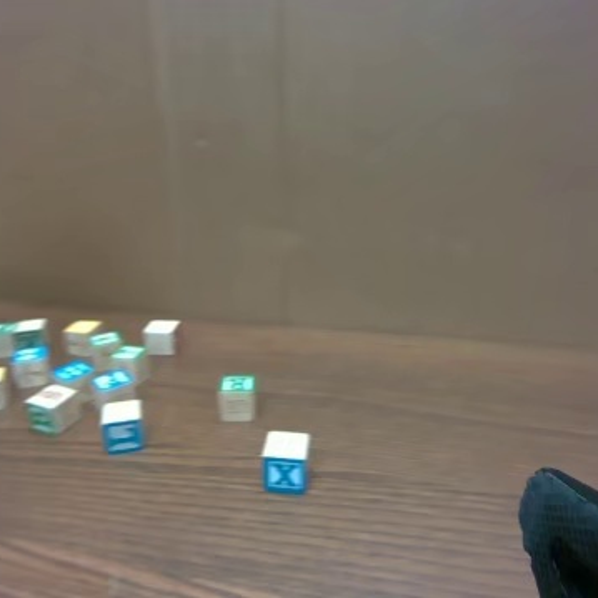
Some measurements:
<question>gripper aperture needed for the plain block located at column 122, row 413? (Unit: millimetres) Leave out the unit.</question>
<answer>31</answer>
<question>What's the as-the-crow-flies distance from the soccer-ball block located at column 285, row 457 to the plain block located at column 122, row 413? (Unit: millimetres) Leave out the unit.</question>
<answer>144</answer>
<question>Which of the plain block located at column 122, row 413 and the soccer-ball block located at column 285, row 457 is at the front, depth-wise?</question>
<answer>soccer-ball block</answer>
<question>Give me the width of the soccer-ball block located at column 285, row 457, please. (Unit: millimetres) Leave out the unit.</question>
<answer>31</answer>
